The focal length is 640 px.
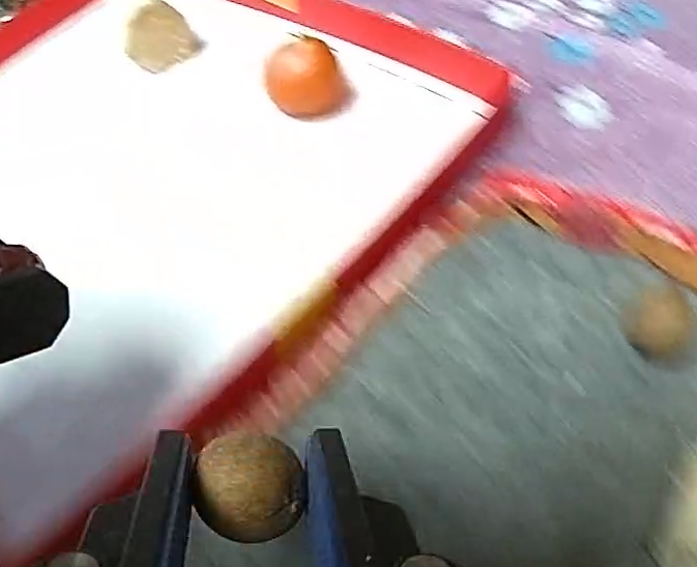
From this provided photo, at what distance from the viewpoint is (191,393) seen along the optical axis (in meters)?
0.195

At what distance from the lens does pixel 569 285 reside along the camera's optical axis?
8.03 inches

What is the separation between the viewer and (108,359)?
0.203 m

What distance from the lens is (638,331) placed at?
18.4cm

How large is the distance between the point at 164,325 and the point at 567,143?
0.178m

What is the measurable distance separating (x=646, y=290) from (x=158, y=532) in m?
0.163

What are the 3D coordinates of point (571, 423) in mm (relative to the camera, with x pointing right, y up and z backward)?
(68, -41, -181)

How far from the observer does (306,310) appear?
184 millimetres

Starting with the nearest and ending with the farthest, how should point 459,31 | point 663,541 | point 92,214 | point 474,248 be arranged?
1. point 663,541
2. point 474,248
3. point 92,214
4. point 459,31

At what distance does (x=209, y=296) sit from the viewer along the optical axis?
0.216 metres

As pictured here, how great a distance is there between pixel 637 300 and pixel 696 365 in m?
0.030

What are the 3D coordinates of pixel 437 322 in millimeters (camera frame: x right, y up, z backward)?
(28, -12, -201)

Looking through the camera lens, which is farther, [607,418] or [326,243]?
[326,243]

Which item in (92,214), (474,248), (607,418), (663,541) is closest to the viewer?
(663,541)

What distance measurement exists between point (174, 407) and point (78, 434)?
0.110 ft

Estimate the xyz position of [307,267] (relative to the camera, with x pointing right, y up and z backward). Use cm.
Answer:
(-1.4, 0.5, -22.1)

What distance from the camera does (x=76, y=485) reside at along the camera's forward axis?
17.8 centimetres

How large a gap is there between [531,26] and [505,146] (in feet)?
0.311

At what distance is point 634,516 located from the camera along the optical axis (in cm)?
16.4

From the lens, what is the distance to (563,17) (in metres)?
0.307

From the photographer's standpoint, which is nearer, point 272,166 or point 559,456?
point 559,456

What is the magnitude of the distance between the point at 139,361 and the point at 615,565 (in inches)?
6.40

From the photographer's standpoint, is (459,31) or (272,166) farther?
(459,31)
